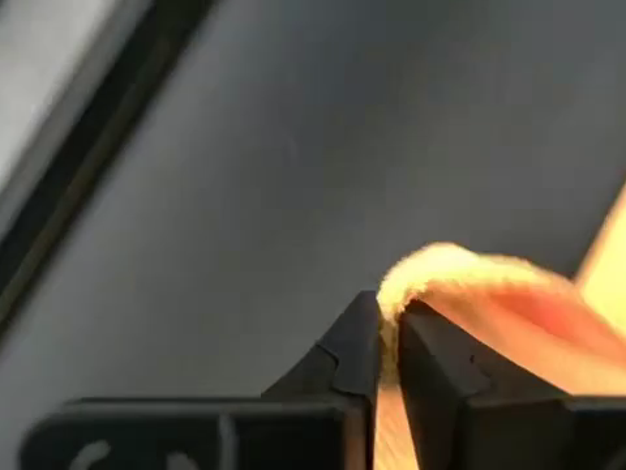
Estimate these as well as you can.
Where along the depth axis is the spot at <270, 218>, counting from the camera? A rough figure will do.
I'd say 17 centimetres.
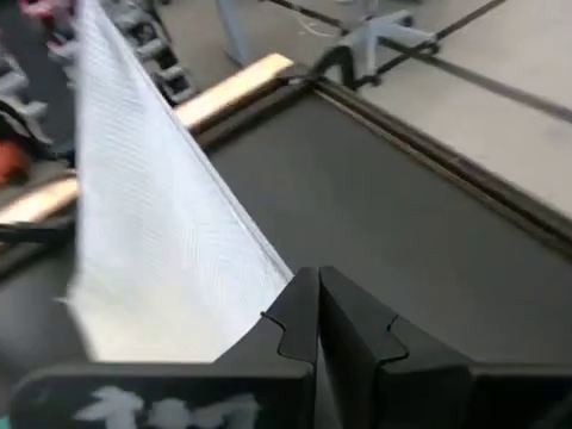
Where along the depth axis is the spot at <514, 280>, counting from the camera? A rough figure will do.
I'd say 38 centimetres.
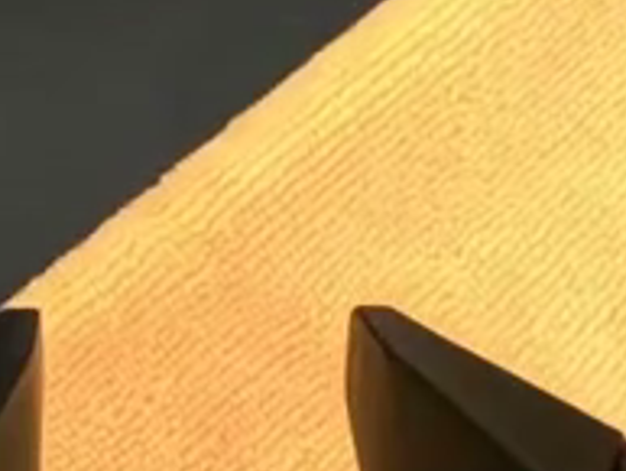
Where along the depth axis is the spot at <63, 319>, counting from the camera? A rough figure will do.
I'd say 15 centimetres.
